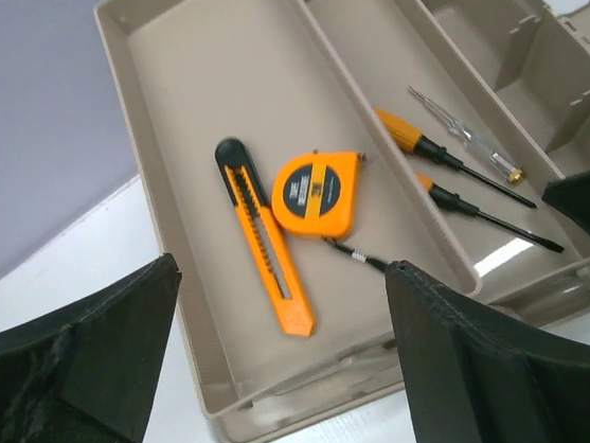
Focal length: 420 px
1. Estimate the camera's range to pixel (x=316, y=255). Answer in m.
Pixel (x=316, y=255) has a depth from the camera of 0.310 m.
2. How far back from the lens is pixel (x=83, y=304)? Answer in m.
Pixel (x=83, y=304) has a depth from the camera of 0.101 m.
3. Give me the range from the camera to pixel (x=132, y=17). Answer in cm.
The distance from the camera to pixel (x=132, y=17) is 40.4 cm.
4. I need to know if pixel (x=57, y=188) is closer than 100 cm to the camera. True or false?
True.
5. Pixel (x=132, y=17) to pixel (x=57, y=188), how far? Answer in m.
Between pixel (x=132, y=17) and pixel (x=57, y=188), the distance is 0.296 m.
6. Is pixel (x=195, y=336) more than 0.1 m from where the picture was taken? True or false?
True.
